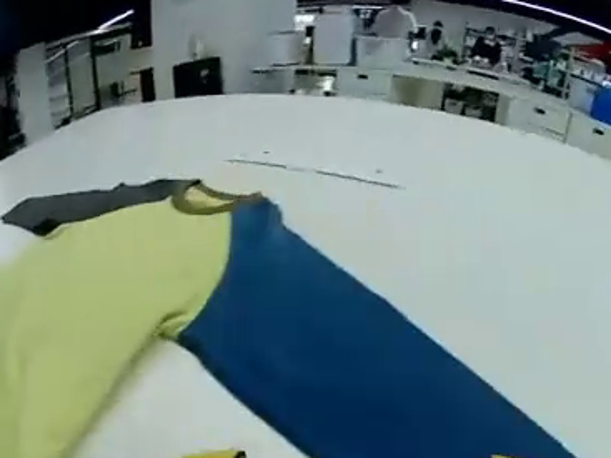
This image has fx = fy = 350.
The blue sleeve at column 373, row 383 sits 196 millimeters from the camera.
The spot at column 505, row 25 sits 4587 millimeters from the camera.
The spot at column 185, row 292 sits 278 millimeters from the camera.
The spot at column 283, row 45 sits 2409 millimeters from the camera.
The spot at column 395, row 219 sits 375 millimeters from the camera.
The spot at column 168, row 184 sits 487 millimeters from the camera.
